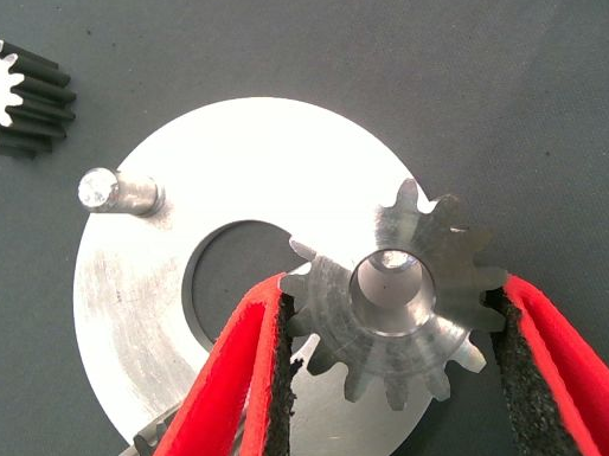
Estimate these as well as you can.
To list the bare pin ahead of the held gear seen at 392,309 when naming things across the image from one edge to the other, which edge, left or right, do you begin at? left
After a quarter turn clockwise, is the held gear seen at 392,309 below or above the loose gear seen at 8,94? below
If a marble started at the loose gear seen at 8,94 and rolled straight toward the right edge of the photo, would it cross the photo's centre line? yes
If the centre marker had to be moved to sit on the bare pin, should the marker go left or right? left
